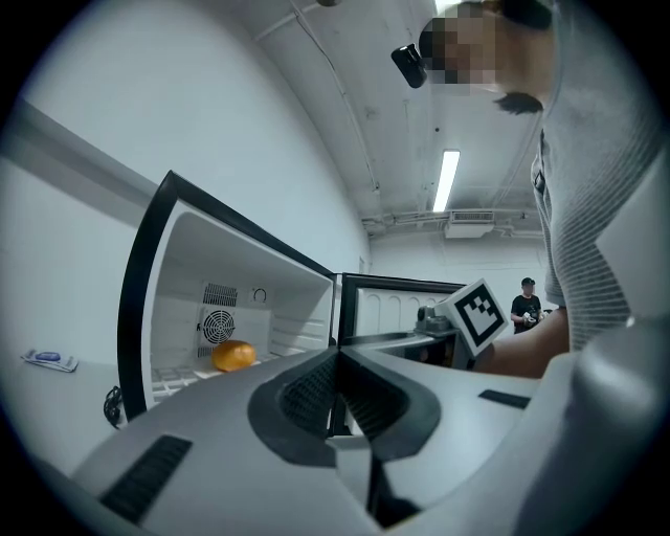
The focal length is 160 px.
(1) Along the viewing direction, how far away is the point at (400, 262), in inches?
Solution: 142.5 inches
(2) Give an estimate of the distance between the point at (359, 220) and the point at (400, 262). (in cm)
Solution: 140.5 centimeters
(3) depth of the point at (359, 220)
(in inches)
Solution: 129.0 inches
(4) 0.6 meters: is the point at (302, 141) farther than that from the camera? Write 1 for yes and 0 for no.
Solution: 1
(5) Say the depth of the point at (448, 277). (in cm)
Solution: 312.7 centimeters
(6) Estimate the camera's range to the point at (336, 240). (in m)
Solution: 2.114 meters
